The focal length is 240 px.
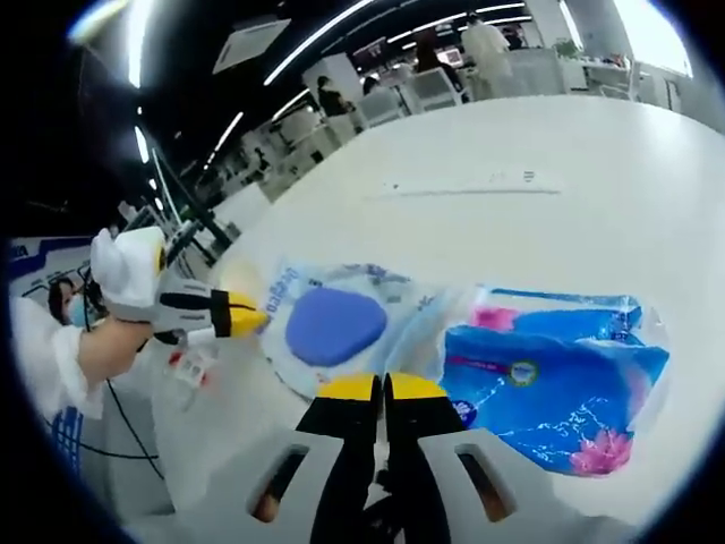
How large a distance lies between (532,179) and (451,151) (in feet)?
0.61

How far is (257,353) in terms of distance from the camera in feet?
0.75

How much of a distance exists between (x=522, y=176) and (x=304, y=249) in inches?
12.47

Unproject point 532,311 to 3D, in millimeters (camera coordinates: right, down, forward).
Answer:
(104, 30, 132)

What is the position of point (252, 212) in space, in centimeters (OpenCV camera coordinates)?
(-108.3, -46.8, 187.8)

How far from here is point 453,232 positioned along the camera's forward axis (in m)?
0.23

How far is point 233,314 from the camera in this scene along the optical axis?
20.9cm

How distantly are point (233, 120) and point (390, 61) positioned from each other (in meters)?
3.13

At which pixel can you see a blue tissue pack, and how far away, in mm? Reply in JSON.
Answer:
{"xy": [556, 385], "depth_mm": 87}

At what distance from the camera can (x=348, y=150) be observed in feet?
2.50

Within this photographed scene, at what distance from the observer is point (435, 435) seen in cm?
5.9

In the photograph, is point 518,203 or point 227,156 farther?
point 227,156

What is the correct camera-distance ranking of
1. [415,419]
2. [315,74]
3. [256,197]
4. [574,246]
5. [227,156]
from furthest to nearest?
[227,156] > [315,74] > [256,197] > [574,246] > [415,419]

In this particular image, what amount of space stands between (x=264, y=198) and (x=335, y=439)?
221.7 cm

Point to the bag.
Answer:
(419, 317)

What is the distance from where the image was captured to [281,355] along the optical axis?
0.651 feet

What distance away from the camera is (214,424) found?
0.576ft

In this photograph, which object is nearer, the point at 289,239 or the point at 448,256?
the point at 448,256

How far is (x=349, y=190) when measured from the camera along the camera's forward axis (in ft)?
1.44
